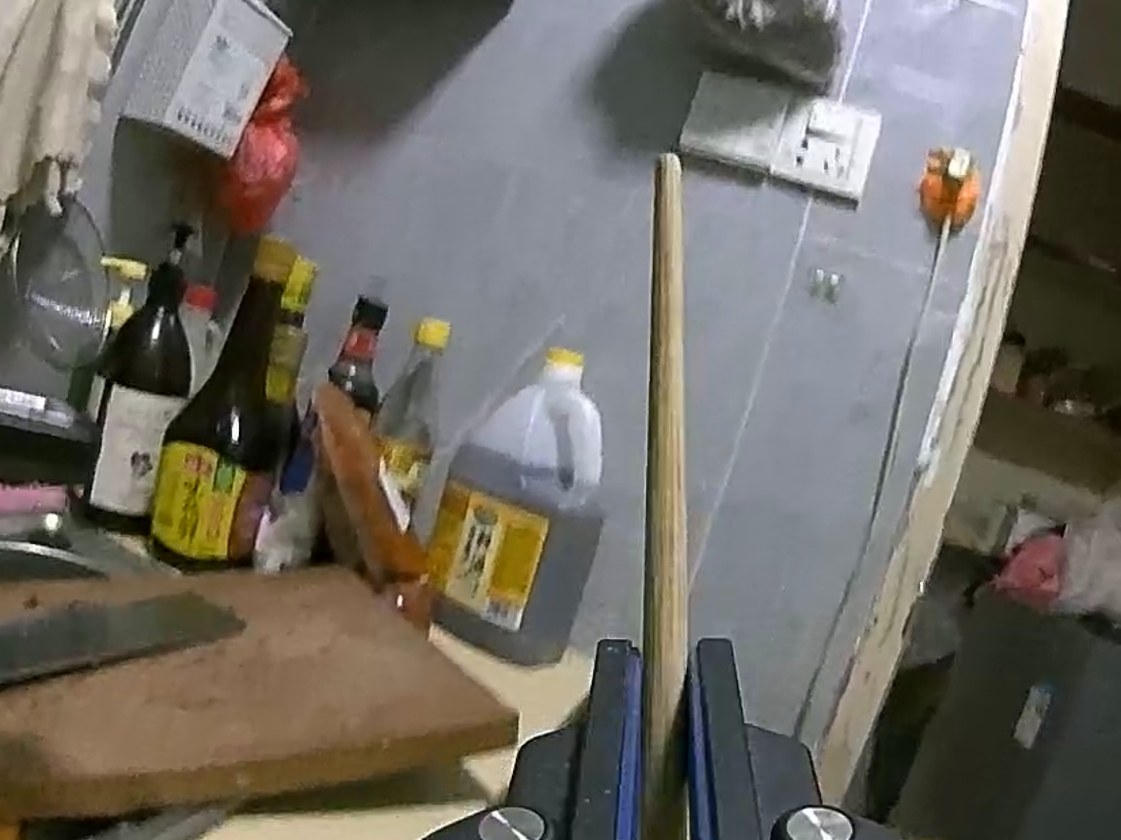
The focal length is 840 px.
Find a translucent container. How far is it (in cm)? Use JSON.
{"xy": [516, 536], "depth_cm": 64.8}
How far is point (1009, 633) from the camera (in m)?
1.303
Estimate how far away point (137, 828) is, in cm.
26.8
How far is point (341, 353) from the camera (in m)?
0.720
